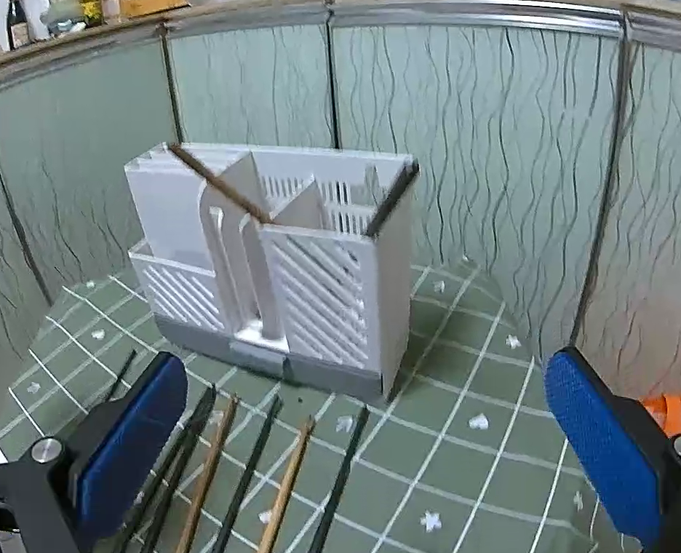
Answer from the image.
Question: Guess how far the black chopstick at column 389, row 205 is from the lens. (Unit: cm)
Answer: 23.0

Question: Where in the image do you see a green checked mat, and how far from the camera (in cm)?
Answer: column 441, row 497, 28.3 centimetres

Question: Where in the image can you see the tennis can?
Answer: Tennis can not found

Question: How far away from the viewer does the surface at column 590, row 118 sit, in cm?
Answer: 48.8

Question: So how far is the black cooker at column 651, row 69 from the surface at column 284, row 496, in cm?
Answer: Not found

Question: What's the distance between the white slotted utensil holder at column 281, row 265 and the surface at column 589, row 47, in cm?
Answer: 46.2

